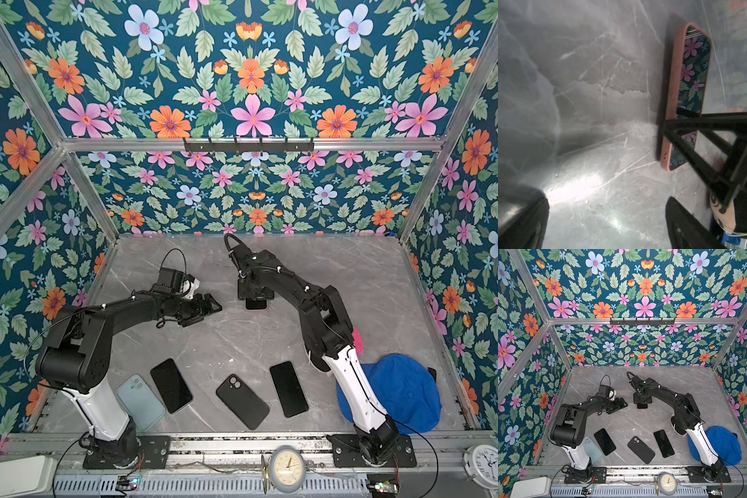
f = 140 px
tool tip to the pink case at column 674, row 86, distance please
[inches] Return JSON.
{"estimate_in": 5.3}
